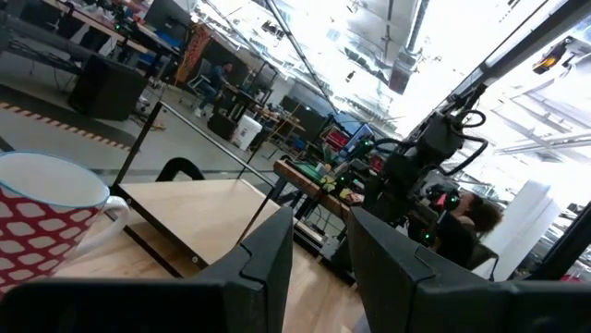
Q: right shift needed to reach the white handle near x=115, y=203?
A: no
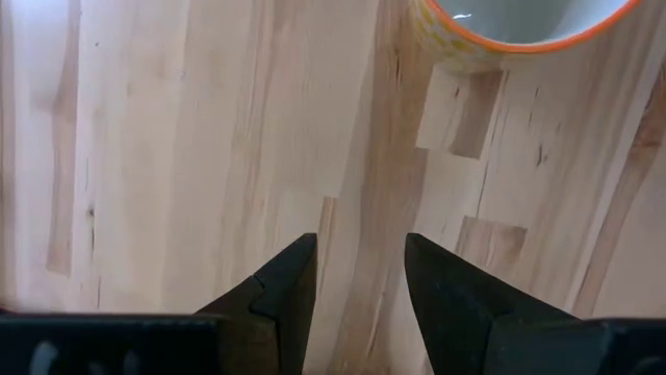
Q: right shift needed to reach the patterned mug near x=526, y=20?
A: yes
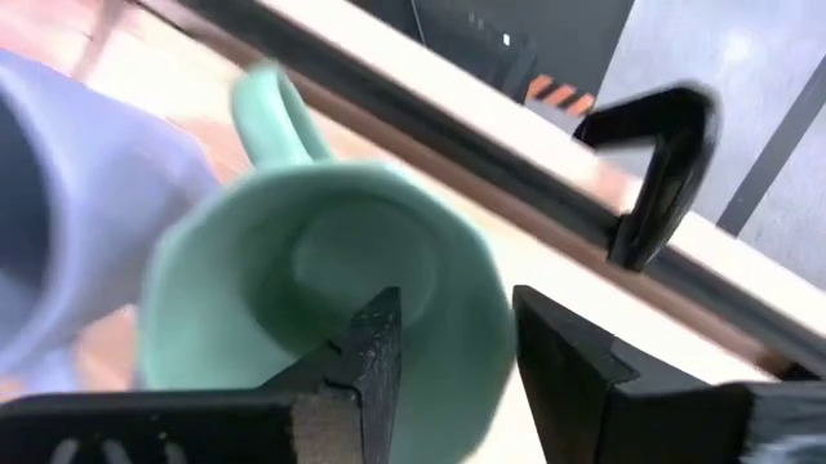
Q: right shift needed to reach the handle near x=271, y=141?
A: no
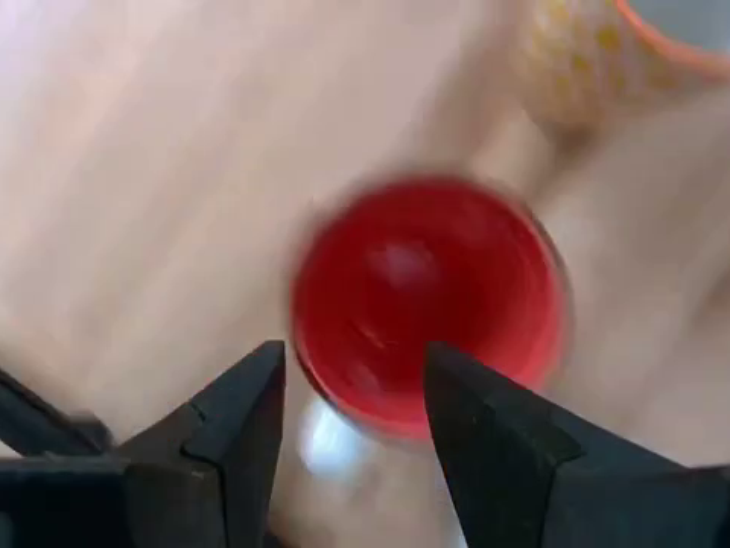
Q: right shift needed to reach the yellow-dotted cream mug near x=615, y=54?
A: yes
